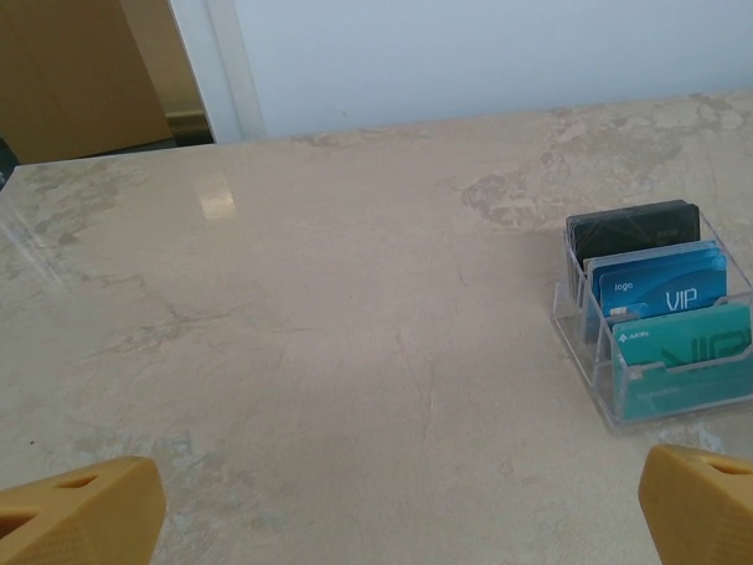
is the robot's hand on the left or right of the teal credit card at pixel (676, 340) in this shot?
Answer:
left
As the camera sees it, how much left or right, up or down, and forward or back does the teal credit card at pixel (676, 340) need to travel to get to the blue credit card at pixel (640, 291)?
Answer:
16 mm left; 30 mm up; 12 mm forward
